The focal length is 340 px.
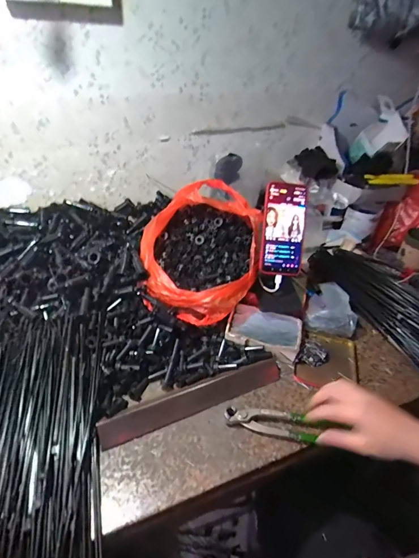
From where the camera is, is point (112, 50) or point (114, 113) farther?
point (114, 113)

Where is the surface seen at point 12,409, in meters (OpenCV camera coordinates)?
(-0.253, 0.168, 0.434)

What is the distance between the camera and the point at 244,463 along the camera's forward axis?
451 mm

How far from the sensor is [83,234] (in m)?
0.771

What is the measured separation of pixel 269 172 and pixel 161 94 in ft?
1.206

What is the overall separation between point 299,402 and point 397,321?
0.257 m

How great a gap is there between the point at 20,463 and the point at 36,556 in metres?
0.096

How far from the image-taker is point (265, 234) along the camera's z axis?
0.599 meters

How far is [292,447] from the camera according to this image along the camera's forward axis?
0.468 meters

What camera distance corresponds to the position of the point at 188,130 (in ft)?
2.680

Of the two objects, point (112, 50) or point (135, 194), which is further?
point (135, 194)

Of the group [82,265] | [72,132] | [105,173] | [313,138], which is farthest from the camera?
[313,138]

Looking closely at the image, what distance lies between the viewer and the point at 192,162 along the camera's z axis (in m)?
0.847

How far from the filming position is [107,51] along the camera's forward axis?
0.657 m

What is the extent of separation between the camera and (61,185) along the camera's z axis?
30.65 inches

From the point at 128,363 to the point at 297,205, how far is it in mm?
396

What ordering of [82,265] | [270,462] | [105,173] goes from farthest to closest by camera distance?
[105,173] > [82,265] > [270,462]

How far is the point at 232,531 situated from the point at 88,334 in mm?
827

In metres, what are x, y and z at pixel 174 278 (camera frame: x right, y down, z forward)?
(-0.066, -0.001, 0.639)

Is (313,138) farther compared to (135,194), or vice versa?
(313,138)

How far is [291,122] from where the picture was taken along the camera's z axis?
36.34 inches

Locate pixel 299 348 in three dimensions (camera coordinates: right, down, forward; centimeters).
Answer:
(15.4, 11.8, 57.6)

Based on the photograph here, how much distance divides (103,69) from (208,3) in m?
0.246
